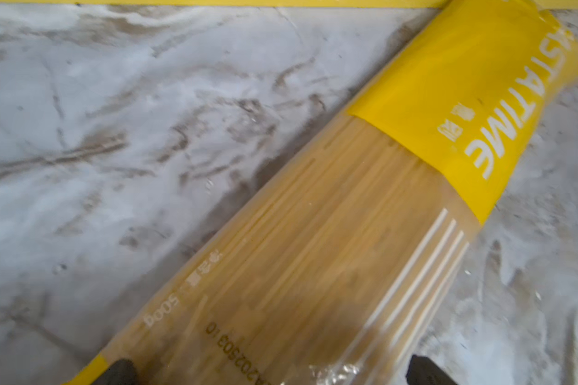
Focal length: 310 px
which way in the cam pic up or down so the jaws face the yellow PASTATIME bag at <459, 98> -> up
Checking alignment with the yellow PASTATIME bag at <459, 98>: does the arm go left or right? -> right
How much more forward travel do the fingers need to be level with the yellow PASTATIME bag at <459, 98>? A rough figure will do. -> roughly 0.09 m
